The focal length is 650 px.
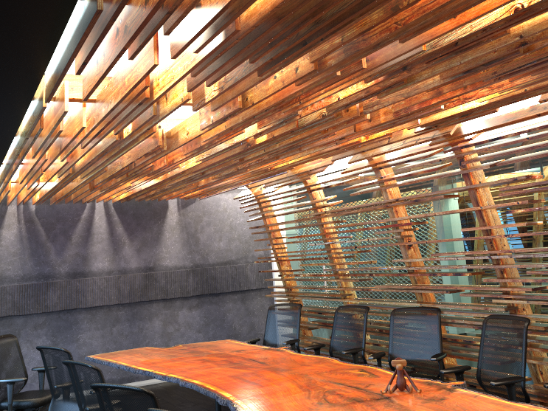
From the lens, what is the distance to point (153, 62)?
330 centimetres

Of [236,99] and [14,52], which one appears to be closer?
[14,52]

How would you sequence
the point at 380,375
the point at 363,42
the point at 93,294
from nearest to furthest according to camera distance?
the point at 363,42 → the point at 380,375 → the point at 93,294

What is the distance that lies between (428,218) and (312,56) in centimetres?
541

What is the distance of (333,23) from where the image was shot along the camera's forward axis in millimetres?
2878

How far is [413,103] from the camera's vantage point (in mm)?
4777

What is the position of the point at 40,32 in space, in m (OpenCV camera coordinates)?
(-1.13, -0.84, 3.09)

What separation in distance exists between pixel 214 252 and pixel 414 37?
29.0 feet

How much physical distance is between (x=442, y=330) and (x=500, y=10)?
5.16 meters

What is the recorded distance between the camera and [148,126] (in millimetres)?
4976

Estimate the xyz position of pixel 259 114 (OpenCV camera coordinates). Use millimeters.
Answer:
(-105, -677, 4775)

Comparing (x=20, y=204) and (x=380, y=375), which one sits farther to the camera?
(x=20, y=204)

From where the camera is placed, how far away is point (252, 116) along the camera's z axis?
4.79 m

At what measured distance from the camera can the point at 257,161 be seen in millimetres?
7348

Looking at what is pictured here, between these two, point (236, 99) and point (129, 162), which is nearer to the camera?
point (236, 99)

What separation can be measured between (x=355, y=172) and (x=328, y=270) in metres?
1.67

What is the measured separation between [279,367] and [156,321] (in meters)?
4.93

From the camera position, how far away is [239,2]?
2618 millimetres

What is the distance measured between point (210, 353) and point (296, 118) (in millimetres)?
3871

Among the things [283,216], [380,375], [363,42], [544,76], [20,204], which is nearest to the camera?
[363,42]

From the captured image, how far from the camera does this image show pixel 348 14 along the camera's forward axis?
2763mm

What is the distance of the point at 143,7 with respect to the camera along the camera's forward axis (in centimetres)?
267

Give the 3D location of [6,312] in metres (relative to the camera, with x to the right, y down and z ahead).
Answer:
(-3.98, 1.56, 10.15)
